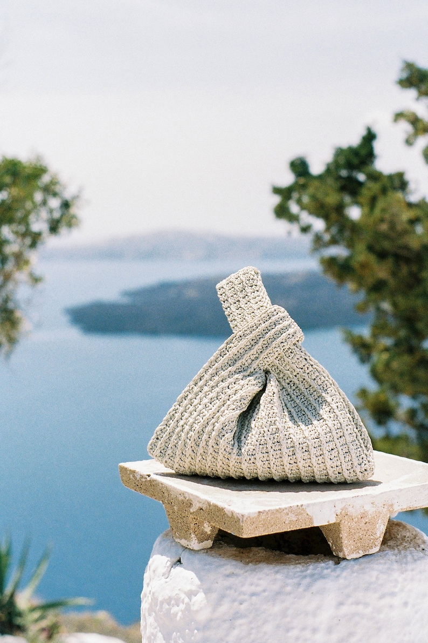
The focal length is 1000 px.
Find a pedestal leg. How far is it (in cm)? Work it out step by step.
Location: (357, 533)
Edge pixels: (329, 543), (388, 519)
Size in pixels = √((388 − 329)² + (543 − 519)²) = 64 px
Physical size ≈ 7.6 cm
Depth = focal length × physical size ÷ size in pixels = 1000 × 7.6 ÷ 64 = 118.8 cm
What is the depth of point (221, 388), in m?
1.244
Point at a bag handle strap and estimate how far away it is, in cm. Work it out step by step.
Location: (243, 297)
Edge pixels: (236, 332), (248, 266)
Size in pixels = √((248 − 236)² + (332 − 266)²) = 67 px
Physical size ≈ 8.7 cm
Depth = focal length × physical size ÷ size in pixels = 1000 × 8.7 ÷ 67 = 129.9 cm
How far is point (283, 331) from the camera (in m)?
1.244
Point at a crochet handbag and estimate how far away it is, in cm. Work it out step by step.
Location: (263, 404)
Edge pixels: (218, 285), (331, 481)
Size in pixels = √((331 − 218)² + (481 − 285)²) = 226 px
Physical size ≈ 28.1 cm
Depth = focal length × physical size ÷ size in pixels = 1000 × 28.1 ÷ 226 = 124.3 cm
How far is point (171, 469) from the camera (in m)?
1.297
